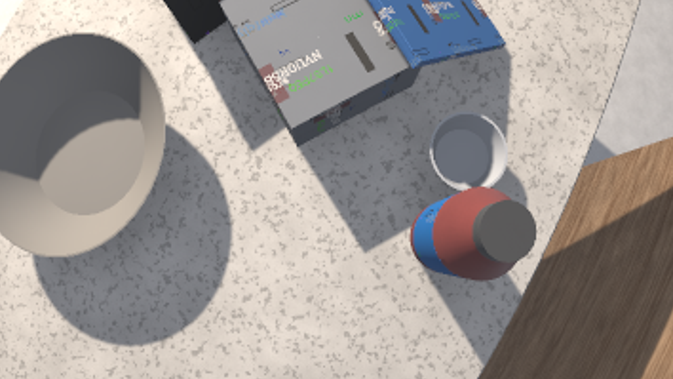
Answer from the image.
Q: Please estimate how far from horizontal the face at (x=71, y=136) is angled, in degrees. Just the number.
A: 0
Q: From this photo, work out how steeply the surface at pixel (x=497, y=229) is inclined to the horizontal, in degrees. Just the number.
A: 0
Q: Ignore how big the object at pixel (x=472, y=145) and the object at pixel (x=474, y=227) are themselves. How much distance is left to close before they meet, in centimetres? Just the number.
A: 0.6
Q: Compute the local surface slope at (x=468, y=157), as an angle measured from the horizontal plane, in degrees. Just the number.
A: 0
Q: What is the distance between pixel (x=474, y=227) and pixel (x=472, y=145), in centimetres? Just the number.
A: 14.5
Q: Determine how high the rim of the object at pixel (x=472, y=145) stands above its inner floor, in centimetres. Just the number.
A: 2.0
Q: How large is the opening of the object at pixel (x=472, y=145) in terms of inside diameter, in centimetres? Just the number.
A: 5.5
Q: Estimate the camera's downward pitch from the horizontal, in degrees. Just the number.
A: 83
